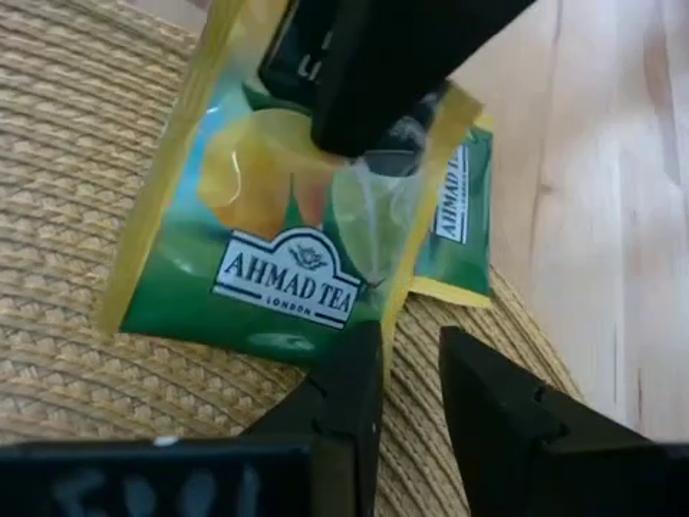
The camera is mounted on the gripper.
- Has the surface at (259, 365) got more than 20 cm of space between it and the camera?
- No.
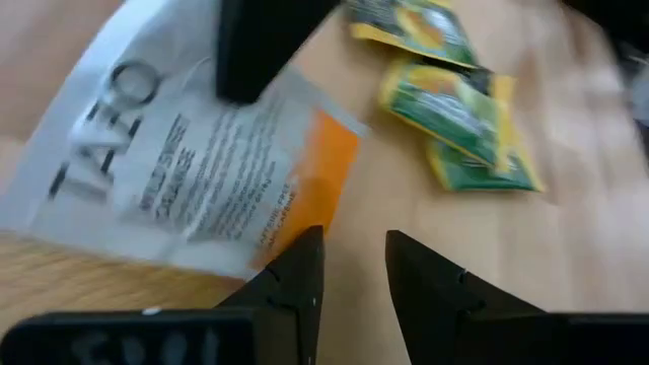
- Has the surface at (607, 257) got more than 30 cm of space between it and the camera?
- No.
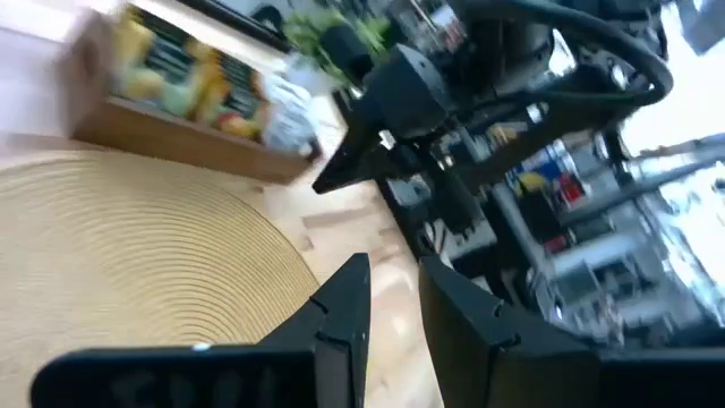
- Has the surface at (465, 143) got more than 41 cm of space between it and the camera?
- Yes.
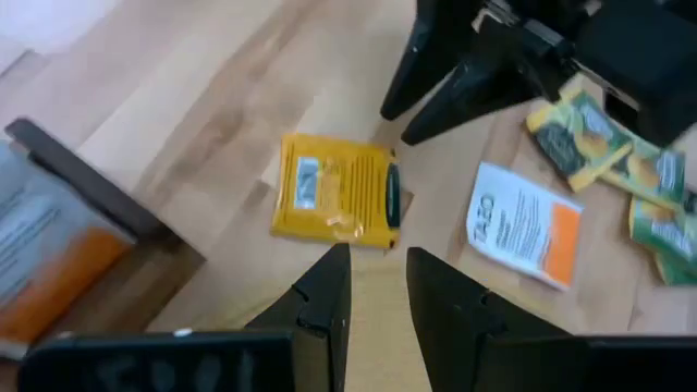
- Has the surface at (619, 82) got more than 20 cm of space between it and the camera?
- No.
